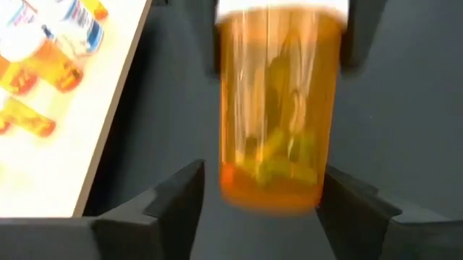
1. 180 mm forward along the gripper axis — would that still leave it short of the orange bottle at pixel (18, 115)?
No
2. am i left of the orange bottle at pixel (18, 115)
No
